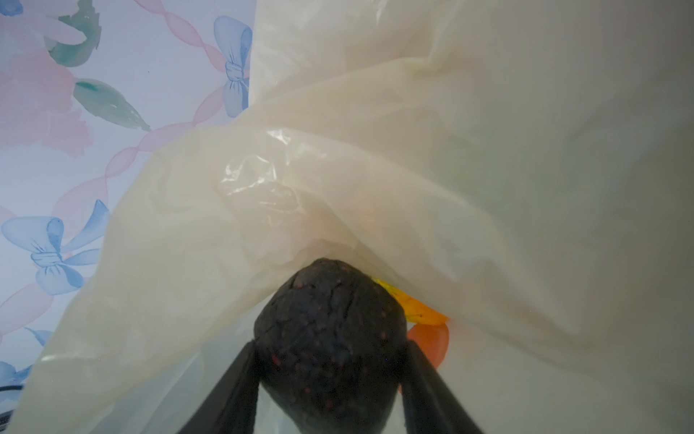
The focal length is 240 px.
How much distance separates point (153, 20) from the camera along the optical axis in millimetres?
349

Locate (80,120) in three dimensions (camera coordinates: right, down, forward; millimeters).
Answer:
(-352, -130, 346)

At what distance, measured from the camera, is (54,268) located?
1.302ft

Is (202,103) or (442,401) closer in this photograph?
(442,401)

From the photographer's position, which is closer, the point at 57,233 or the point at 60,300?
the point at 57,233

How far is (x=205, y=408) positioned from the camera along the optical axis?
0.061 metres

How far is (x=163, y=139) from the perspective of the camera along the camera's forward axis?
1.341 feet

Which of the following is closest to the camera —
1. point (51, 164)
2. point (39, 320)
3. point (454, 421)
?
point (454, 421)

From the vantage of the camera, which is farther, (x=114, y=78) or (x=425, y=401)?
(x=114, y=78)

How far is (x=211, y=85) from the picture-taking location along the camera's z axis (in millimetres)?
416

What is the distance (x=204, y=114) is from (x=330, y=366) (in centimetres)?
46.3

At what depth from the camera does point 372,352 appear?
0.277 feet

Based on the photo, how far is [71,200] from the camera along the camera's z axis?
1.225 ft

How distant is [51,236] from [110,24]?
30.9 centimetres

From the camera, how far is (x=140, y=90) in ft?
1.211

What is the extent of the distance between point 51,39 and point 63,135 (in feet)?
0.368

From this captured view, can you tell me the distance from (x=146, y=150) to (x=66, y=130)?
0.092 m

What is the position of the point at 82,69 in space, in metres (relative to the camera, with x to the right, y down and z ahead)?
(-0.332, -0.188, 0.329)

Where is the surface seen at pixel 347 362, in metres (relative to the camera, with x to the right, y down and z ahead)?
(0.006, 0.044, 0.080)

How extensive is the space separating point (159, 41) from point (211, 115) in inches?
4.45

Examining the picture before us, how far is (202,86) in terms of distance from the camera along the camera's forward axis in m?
0.410

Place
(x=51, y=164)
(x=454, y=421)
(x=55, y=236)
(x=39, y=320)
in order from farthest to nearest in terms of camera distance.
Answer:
(x=39, y=320) → (x=55, y=236) → (x=51, y=164) → (x=454, y=421)

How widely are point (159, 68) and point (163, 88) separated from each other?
2.6 centimetres
